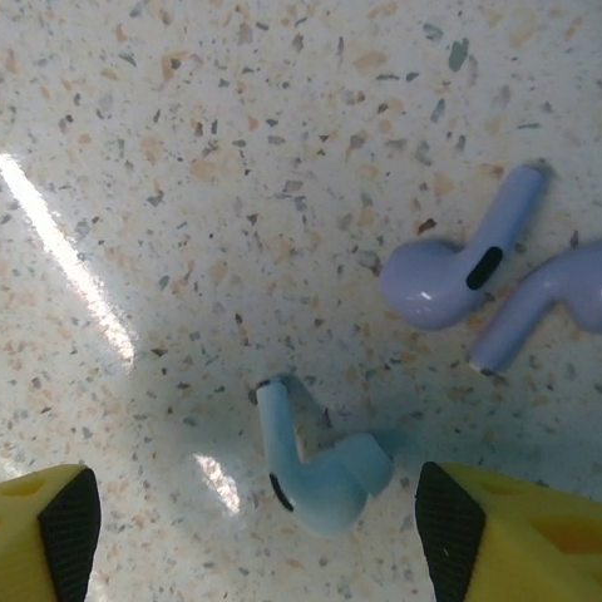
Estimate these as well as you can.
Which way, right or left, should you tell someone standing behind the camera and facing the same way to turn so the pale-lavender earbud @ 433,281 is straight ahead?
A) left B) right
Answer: B)
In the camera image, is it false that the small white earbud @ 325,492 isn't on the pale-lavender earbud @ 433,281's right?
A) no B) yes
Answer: A)
